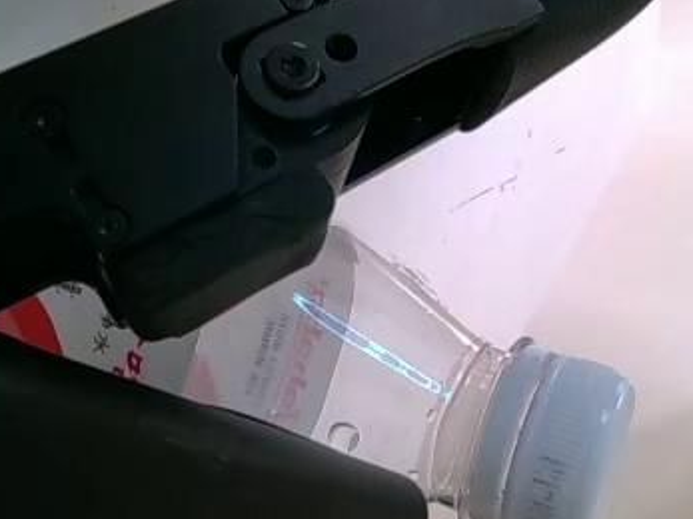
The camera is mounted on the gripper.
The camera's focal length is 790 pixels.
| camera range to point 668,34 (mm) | 674 |
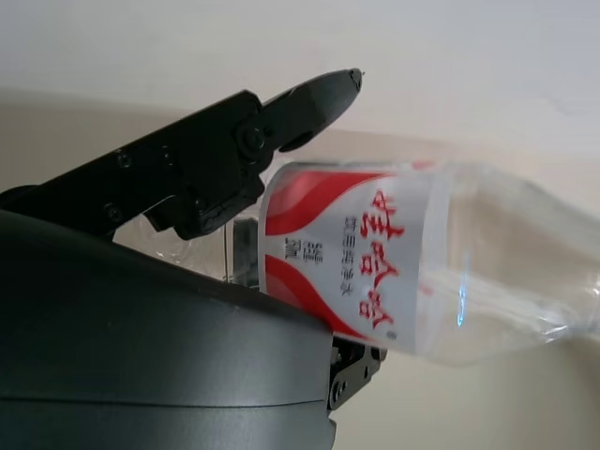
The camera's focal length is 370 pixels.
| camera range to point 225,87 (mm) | 304 |
